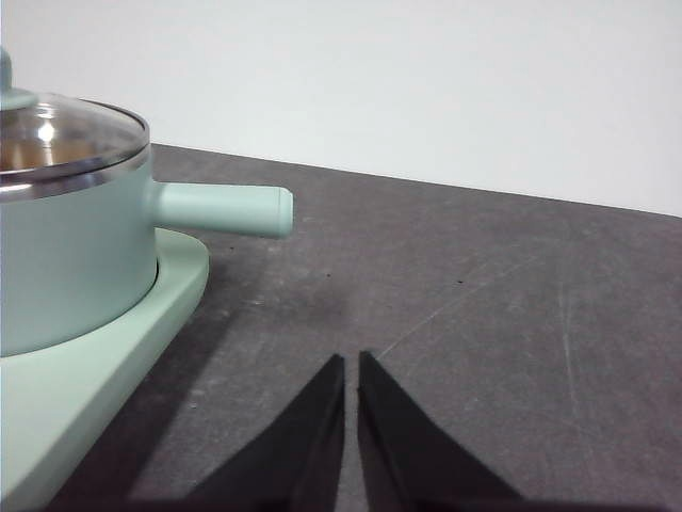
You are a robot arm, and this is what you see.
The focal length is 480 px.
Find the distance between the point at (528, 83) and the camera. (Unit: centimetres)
66.5 cm
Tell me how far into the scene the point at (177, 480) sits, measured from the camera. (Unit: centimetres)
25.2 cm
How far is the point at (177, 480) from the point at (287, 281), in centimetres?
21.3 cm
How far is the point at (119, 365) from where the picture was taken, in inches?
9.6 in
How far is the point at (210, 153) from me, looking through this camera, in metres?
0.758 m
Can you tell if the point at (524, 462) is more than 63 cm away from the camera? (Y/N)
N
